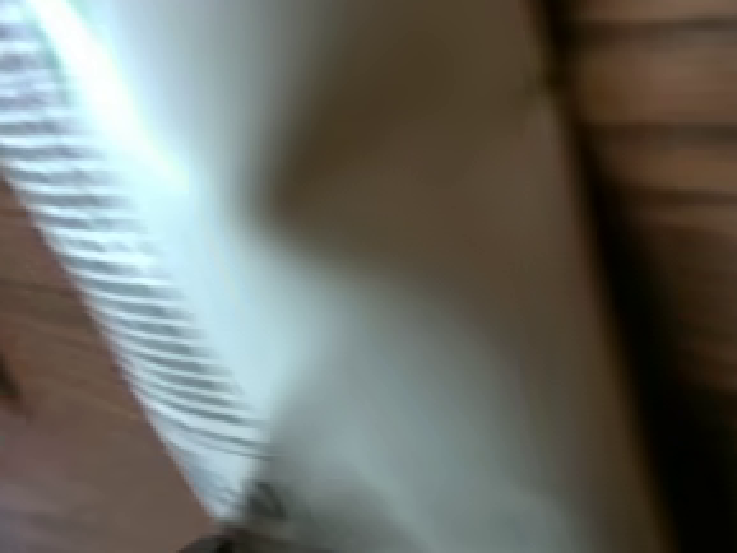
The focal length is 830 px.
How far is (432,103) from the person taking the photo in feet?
0.23

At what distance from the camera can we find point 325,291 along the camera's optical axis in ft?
0.24

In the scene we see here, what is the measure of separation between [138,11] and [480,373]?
4.1 centimetres

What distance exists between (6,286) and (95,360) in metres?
0.04

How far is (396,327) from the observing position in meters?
0.07

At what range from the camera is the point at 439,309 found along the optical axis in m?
0.07

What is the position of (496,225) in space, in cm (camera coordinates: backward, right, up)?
(-7.3, 1.1, 0.5)

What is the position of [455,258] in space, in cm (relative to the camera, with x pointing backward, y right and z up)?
(-7.2, 0.8, 0.2)

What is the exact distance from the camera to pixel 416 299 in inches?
2.85

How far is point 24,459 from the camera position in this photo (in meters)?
0.30

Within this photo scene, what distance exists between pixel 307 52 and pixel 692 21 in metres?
0.04

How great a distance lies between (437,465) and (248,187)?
31mm

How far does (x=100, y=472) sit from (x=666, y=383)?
0.639 ft

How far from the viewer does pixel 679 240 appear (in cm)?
8.4

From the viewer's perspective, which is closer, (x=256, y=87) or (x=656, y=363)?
(x=256, y=87)

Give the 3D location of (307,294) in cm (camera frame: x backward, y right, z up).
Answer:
(-7.3, -0.5, -0.2)

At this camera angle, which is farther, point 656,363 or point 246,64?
point 656,363

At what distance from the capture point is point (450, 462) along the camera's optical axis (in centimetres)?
7.8

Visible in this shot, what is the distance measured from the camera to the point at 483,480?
0.08 m

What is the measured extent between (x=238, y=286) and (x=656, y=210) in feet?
0.14
